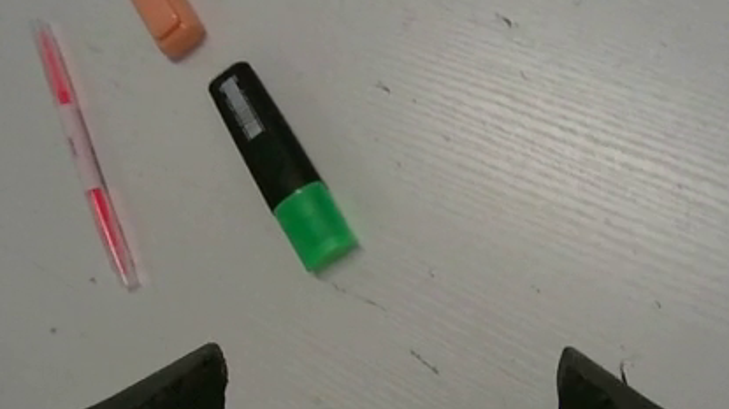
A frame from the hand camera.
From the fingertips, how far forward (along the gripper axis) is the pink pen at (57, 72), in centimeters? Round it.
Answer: 23 cm along the approach axis.
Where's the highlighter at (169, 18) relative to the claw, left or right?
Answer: Left!
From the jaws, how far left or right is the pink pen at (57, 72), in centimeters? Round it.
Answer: 18 cm left to line up with the pink pen at (57, 72).
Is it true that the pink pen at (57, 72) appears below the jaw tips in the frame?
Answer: No.
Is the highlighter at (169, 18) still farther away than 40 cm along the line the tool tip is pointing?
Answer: no
